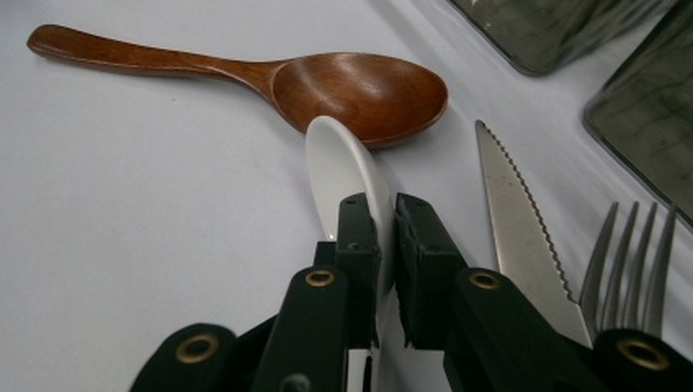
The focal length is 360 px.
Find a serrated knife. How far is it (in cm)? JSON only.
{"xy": [510, 213], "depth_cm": 11.9}
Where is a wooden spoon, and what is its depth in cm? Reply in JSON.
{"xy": [352, 85], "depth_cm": 12.3}
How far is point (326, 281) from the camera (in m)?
0.065
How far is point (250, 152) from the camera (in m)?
0.135
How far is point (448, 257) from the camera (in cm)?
6.8
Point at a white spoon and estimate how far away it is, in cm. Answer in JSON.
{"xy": [339, 167], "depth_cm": 10.0}
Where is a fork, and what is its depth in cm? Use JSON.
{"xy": [638, 253], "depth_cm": 11.2}
